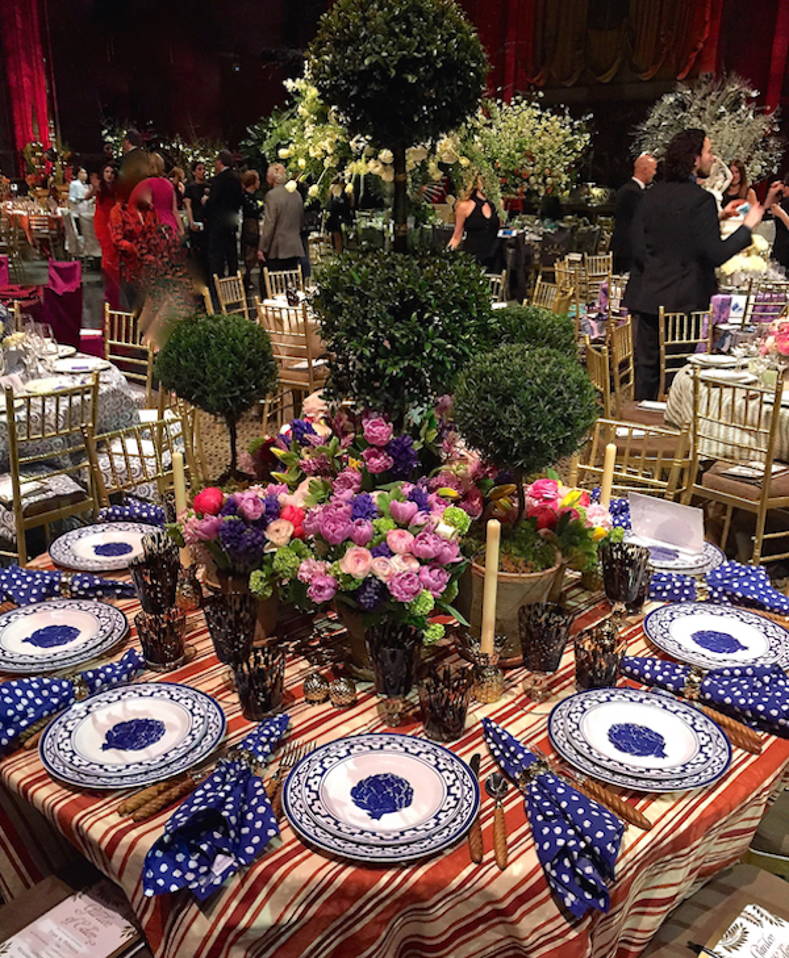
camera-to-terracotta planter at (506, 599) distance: 2.34 m
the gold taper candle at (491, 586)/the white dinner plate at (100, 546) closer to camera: The gold taper candle
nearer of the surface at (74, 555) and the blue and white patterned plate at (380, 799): The blue and white patterned plate at (380, 799)
